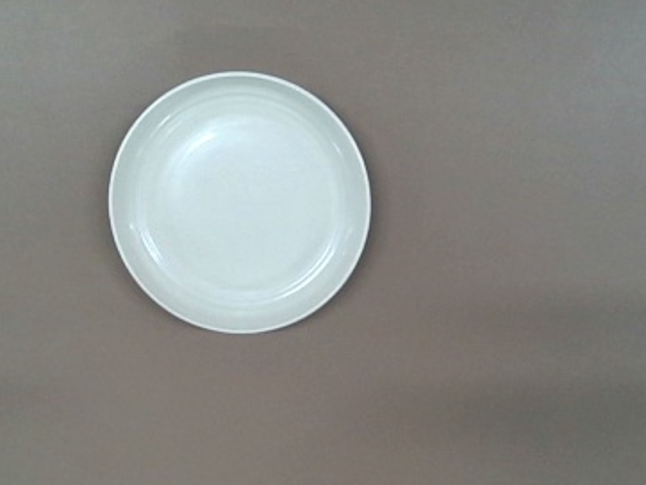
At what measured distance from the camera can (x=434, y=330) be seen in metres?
0.570

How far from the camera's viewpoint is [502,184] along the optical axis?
1.821 feet

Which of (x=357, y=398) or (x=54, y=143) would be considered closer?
(x=54, y=143)

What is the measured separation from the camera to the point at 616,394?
584mm

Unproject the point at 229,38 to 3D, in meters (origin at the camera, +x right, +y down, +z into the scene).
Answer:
(-0.072, -0.154, 0.531)

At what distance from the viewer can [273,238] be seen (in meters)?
0.550

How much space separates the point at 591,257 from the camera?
56.7cm

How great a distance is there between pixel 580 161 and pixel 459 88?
0.112m

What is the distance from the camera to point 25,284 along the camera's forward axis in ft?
1.811

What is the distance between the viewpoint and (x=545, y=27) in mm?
539

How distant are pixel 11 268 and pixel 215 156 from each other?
191 mm

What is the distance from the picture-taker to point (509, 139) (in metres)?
0.550

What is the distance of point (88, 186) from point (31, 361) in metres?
0.156

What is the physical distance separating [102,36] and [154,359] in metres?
0.258

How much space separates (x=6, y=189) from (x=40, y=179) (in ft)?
0.095

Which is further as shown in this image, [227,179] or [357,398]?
[357,398]

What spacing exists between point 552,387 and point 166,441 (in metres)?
0.329

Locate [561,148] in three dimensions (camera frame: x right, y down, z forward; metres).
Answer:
(0.185, -0.072, 0.553)

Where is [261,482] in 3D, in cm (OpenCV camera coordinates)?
(-5.4, 20.8, 58.5)

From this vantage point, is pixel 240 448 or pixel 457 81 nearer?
pixel 457 81

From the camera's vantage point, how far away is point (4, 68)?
0.526 meters
